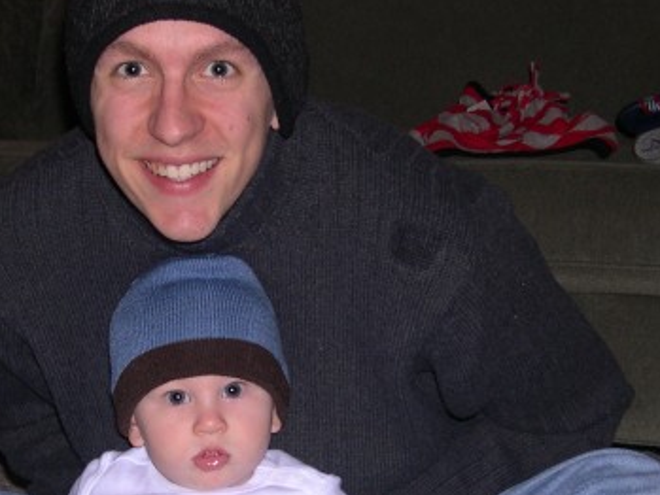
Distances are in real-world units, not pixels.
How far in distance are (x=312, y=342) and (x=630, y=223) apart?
936 millimetres

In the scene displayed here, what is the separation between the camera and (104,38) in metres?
1.20

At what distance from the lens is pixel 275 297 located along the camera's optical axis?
4.19 feet

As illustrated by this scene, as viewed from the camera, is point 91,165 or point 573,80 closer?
point 91,165

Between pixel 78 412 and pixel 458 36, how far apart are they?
1.75m

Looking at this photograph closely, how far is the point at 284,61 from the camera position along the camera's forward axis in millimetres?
1230

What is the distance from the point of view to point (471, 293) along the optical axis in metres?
1.25

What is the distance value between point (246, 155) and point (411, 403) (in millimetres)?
278

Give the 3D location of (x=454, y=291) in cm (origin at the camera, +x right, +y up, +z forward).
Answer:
(11, -4, 125)

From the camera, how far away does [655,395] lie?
7.05 feet

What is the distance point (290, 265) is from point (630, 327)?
3.27 feet

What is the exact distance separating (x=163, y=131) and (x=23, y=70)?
69.2 inches

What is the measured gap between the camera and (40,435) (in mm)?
1415

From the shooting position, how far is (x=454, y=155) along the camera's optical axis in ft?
7.58

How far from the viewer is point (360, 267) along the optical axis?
4.15ft

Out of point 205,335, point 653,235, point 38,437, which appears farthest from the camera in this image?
point 653,235

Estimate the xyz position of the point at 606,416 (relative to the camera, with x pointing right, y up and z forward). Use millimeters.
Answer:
(258, -159, 1337)

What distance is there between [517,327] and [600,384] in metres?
0.12

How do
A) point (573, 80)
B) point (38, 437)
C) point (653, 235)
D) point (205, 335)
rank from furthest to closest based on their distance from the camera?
point (573, 80), point (653, 235), point (38, 437), point (205, 335)

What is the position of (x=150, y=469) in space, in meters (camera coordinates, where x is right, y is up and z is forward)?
(-0.16, -0.19, 1.22)

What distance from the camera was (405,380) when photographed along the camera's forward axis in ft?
4.23

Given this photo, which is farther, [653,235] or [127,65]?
[653,235]

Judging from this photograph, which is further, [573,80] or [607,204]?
[573,80]
